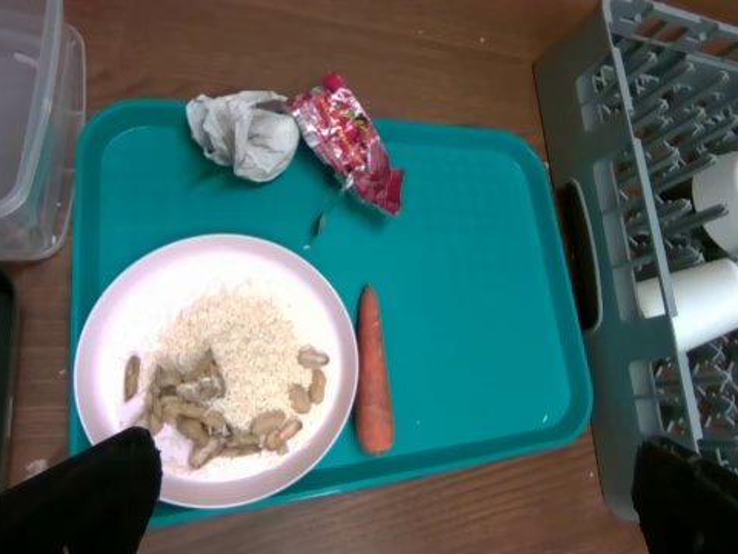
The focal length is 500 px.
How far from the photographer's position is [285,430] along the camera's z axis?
36.3 centimetres

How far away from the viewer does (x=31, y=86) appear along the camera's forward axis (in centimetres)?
37.7

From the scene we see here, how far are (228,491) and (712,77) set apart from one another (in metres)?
0.684

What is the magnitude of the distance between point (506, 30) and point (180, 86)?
36.5 cm

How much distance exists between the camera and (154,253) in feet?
1.155

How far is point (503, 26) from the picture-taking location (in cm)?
56.0

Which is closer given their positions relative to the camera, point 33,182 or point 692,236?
point 33,182

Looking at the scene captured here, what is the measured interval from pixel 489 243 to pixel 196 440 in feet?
0.990

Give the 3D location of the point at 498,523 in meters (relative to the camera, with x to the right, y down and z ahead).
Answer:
(0.108, 0.205, 0.406)

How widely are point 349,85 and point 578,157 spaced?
23.7cm

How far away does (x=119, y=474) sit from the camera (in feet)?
0.278

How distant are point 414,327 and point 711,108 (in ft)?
1.598

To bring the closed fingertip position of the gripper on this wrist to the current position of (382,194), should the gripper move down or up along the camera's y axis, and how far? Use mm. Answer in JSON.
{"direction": "up", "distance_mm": 102}

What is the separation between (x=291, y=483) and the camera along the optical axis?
0.344 metres

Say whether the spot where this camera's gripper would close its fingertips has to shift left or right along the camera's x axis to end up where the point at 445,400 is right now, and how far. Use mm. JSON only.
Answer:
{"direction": "right", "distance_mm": 60}

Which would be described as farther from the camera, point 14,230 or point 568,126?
point 568,126

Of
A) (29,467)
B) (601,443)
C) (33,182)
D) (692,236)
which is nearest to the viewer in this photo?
(33,182)

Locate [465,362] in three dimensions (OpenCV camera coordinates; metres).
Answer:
(0.084, 0.074, 0.432)

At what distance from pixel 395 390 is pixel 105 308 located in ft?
0.717

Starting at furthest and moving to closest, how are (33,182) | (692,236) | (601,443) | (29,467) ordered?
(692,236) → (601,443) → (29,467) → (33,182)

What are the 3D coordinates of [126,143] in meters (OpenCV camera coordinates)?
(-0.184, -0.101, 0.390)

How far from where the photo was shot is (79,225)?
1.158 ft

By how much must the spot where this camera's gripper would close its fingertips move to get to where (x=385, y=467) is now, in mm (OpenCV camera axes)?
(8, 112, 287)

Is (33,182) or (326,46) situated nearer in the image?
(33,182)

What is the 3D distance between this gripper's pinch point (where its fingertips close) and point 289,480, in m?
0.279

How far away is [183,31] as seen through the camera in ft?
1.426

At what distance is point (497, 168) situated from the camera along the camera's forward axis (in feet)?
1.640
